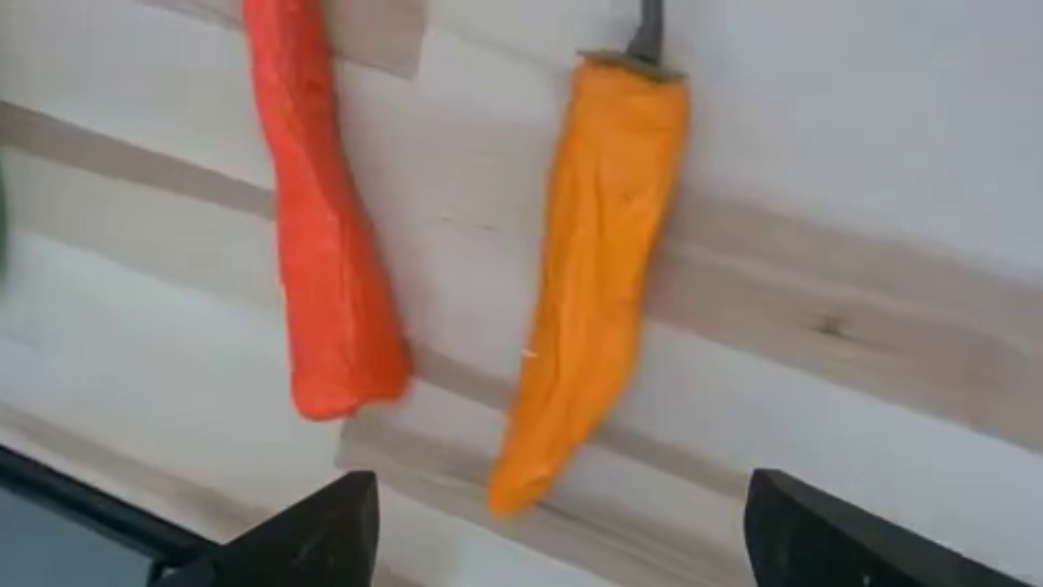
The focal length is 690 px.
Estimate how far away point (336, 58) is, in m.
0.20
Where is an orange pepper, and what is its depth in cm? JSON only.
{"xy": [588, 267], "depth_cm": 17.5}
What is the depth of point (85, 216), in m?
0.25
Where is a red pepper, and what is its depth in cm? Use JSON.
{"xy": [319, 212], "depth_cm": 20.0}
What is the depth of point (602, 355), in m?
0.18
